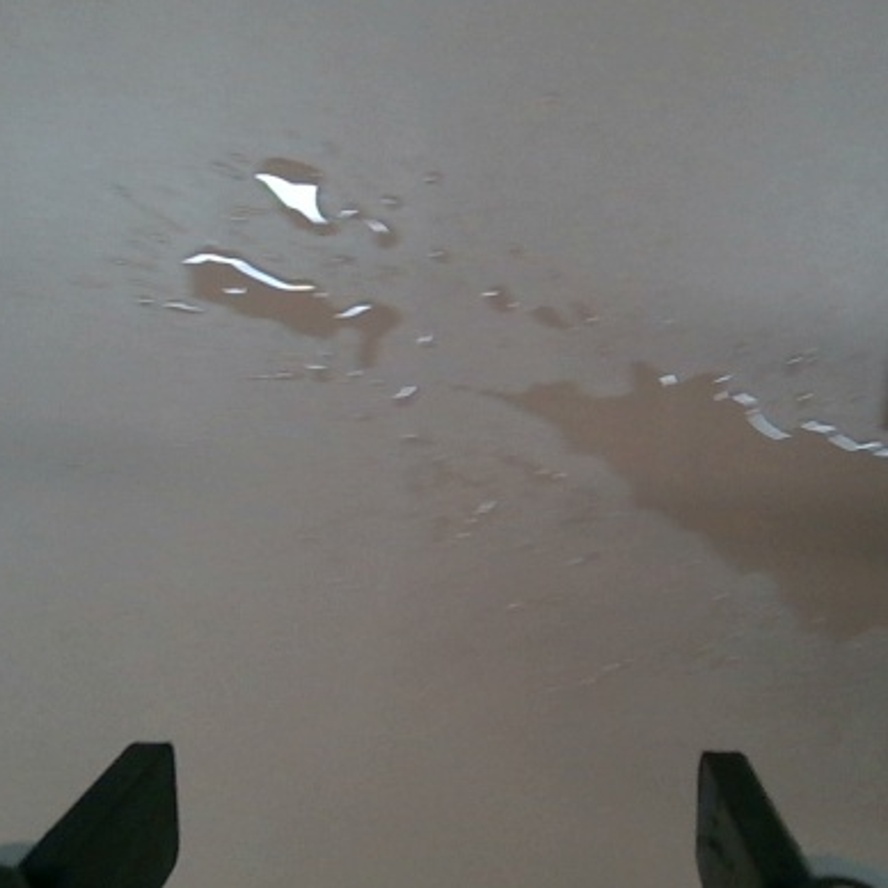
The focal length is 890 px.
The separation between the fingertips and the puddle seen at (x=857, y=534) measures 0.426 m.
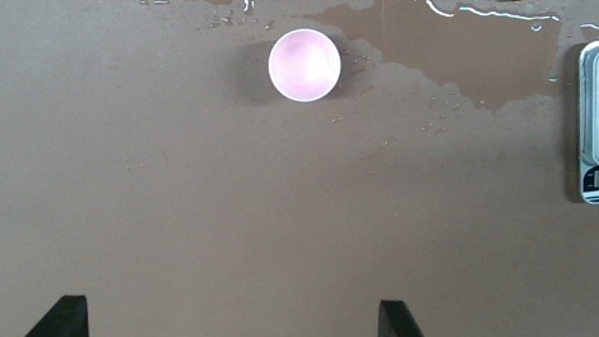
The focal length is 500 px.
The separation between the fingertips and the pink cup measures 0.425 m.
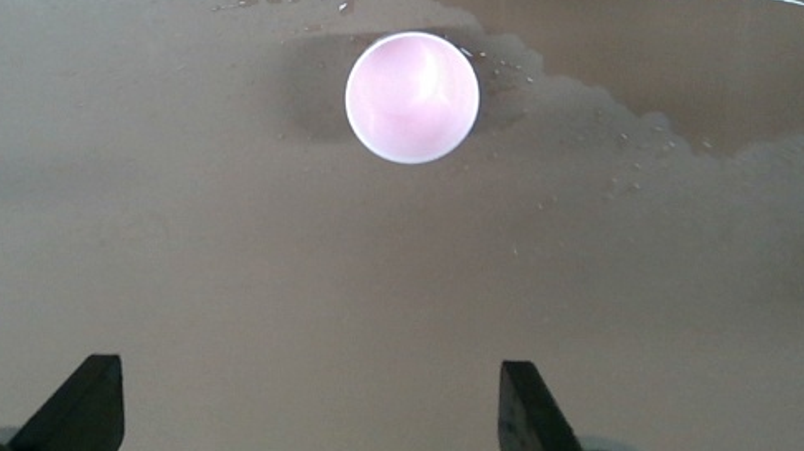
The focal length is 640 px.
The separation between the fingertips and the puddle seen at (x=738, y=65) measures 0.423 m.
